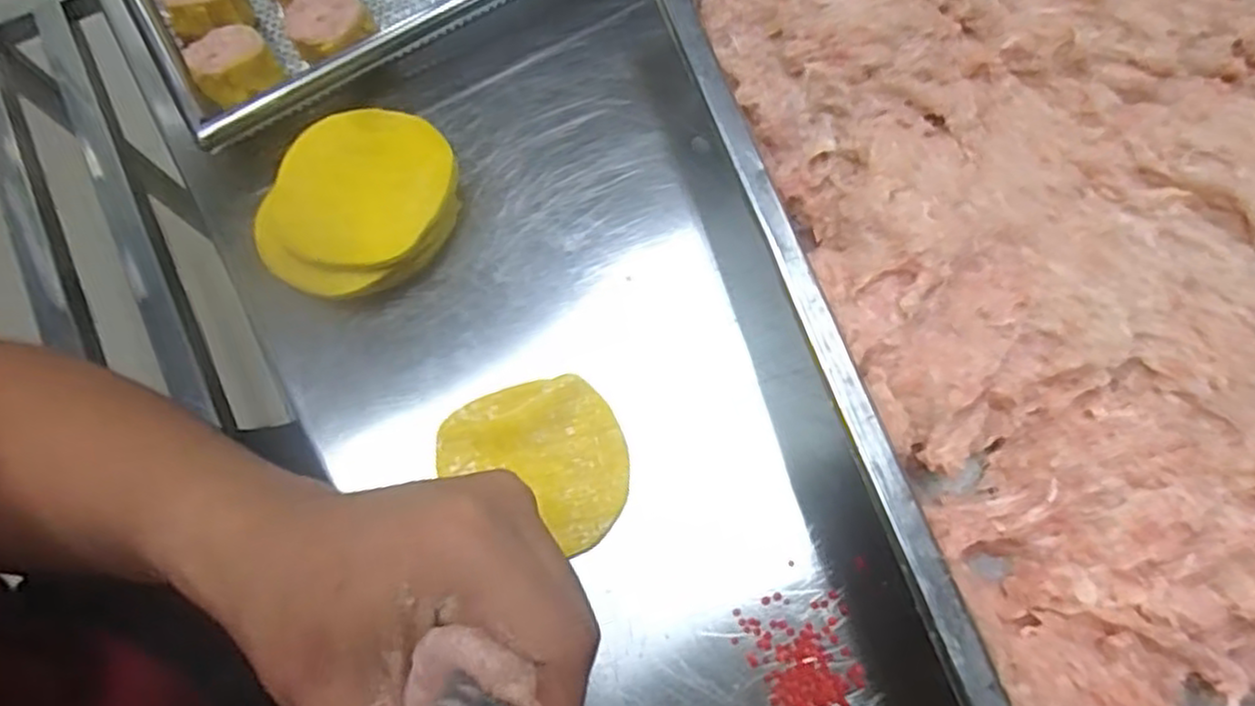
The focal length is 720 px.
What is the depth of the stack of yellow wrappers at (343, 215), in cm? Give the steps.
Opposite edges: (257, 208), (460, 208)
True span: about 9.4 cm
Apparent span = 460 - 257 = 203 px
Distance from the camera = focal length * true span / apparent span = 720 * 9.4 / 203 = 33.3 cm
